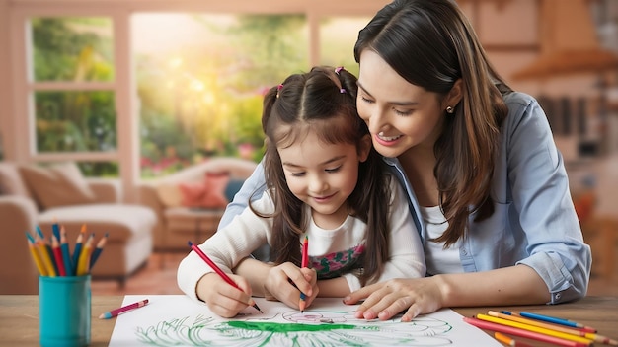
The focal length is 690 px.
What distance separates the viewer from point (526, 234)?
1.26 metres

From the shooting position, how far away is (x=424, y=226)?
1334 millimetres

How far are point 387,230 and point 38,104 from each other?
5872 mm

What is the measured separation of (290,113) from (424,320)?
455mm

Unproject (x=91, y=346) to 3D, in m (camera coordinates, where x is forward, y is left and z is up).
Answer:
(0.91, 0.29, -0.23)

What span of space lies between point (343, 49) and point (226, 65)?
1215mm

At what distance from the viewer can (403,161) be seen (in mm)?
1390

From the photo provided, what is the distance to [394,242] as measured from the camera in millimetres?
1271

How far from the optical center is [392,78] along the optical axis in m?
1.14

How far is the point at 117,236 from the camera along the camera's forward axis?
15.3 ft

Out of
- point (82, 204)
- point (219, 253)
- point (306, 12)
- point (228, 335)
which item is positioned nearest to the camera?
point (228, 335)

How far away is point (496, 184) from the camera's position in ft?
4.19

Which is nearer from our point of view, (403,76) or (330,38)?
(403,76)

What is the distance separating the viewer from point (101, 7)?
643cm

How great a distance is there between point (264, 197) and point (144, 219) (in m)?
4.05

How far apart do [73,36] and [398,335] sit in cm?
622

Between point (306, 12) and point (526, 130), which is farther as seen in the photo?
point (306, 12)

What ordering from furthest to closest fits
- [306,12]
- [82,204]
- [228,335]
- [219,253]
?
[306,12]
[82,204]
[219,253]
[228,335]

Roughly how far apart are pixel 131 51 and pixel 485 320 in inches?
235

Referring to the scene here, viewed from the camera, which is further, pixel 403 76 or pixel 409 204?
pixel 409 204

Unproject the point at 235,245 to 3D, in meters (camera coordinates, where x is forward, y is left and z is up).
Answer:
(1.27, 0.14, -0.13)

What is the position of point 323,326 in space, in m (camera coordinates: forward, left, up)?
(1.01, -0.02, -0.23)

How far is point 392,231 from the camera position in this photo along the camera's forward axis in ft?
4.20
